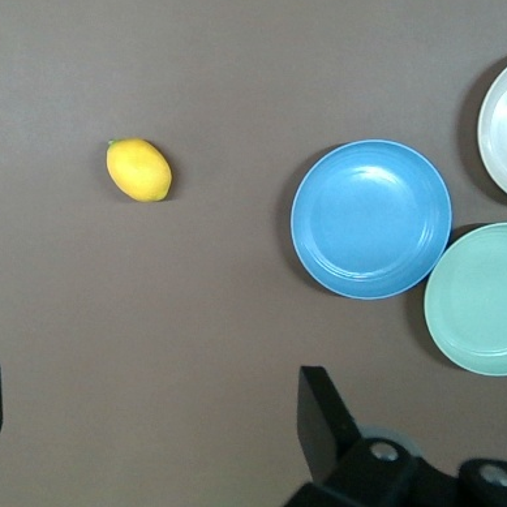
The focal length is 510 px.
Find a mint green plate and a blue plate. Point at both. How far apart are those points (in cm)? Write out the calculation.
Mint green plate: pixel (505, 295), depth ~ 63.5 cm
Blue plate: pixel (370, 210), depth ~ 63.2 cm
Offset across the image ~ 20.4 cm
Depth offset = 63.5 - 63.2 = 0.3 cm
Distance = sqrt(offset across the image**2 + depth offset**2) = sqrt(20.4**2 + 0.3**2) = 20.4 cm
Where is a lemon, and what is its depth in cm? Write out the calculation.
Pixel: (140, 168)
Opposite edges: (139, 138), (139, 201)
Span in pixels = 201 - 138 = 63 px
True span ~ 7.3 cm
Distance from the camera = focal length * true span / span in pixels = 510 * 7.3 / 63 = 59.1 cm
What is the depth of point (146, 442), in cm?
67.4
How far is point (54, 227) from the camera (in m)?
0.646
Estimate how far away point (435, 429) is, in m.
0.667
